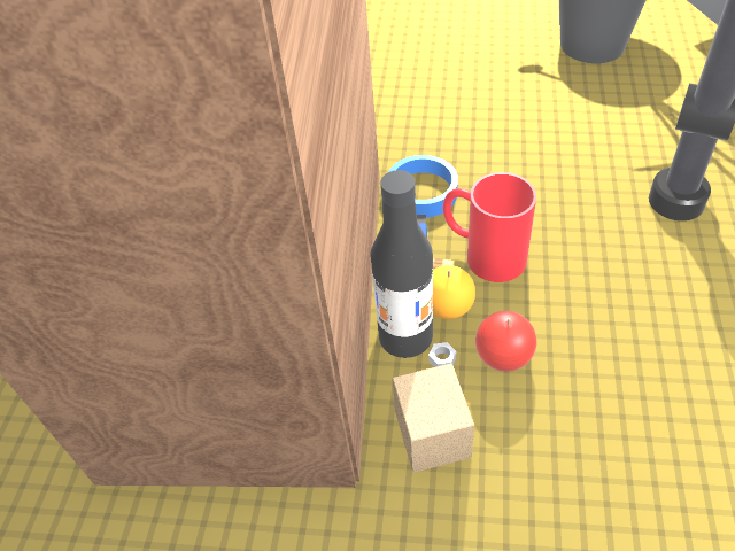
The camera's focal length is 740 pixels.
distance from camera to the bottle located at (402, 271): 68.6cm.
true distance the nut located at (439, 350) to the bottle located at (402, 271): 14.1cm.
farther item, the box located at (433, 417) vs the mug located at (492, 233): The mug.
real distance the box located at (433, 417) to the mug located at (492, 233): 22.5cm.
